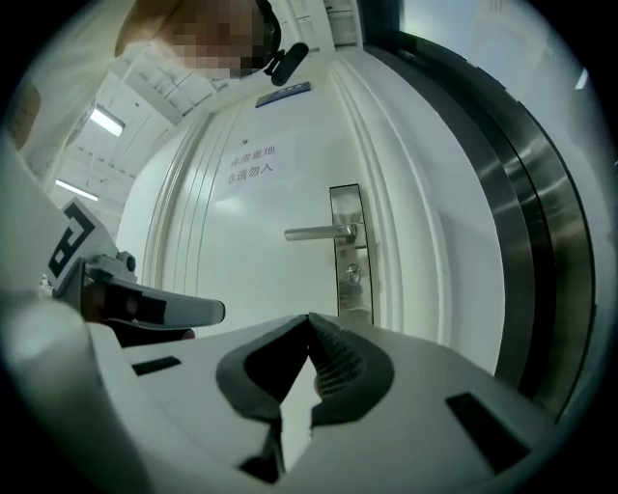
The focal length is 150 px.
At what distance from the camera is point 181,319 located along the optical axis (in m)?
0.09

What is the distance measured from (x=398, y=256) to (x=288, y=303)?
245 millimetres

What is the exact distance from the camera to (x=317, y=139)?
38.7cm

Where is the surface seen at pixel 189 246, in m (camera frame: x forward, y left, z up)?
(0.440, 0.432, -0.004)

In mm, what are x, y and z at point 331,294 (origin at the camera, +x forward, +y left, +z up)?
(290, -45, -102)

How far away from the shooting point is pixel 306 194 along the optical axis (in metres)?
0.35

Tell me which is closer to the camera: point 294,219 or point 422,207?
point 422,207

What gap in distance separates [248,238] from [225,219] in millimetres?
122

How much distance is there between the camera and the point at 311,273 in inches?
12.24

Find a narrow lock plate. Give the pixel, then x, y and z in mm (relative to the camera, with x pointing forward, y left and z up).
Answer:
(350,252), at (290, -82, -14)

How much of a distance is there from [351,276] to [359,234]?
8.6 centimetres

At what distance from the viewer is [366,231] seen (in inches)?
11.47

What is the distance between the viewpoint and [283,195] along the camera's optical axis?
372 mm

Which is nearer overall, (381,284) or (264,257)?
(381,284)

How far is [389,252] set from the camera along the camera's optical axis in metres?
0.25

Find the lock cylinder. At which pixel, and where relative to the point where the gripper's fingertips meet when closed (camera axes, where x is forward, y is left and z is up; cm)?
[355, 275], offset (17.1, -9.8, -0.6)

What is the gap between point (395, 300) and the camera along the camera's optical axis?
22.7 centimetres

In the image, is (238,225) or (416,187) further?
(238,225)

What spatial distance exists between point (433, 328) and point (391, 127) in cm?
44.7
